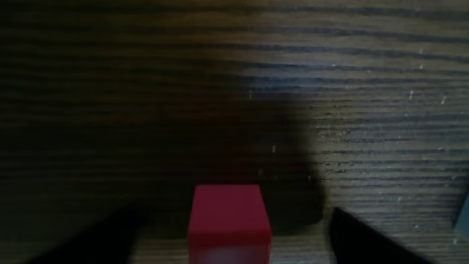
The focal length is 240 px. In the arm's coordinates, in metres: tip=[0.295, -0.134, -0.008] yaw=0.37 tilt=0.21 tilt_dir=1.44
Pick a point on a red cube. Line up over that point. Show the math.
Red cube: pixel (229, 224)
Going straight down, the gripper lands at: (229, 213)
Error right in the picture ≈ -0.001 m
Error up in the picture ≈ 0.013 m (measured parallel to the ground, though from here the point appears below the landing spot)
Picture right, in the arm's axes = (cos(yaw), sin(yaw)) = (cos(0.37), sin(0.37)) = (0.932, 0.362)
Picture up, in the arm's axes = (-sin(yaw), cos(yaw)) = (-0.362, 0.932)
Move = error right * picture right + error up * picture up = -0.001 * (0.932, 0.362) + 0.013 * (-0.362, 0.932) = (-0.006, 0.012) m
Goal = tip + move = (0.295, -0.134) + (-0.006, 0.012) = (0.289, -0.122) m
Length of the move = sqrt((-0.006)^2 + 0.012^2) = 0.013 m
Already lined up (within 0.02 m)? 0.013 < 0.02, so yes
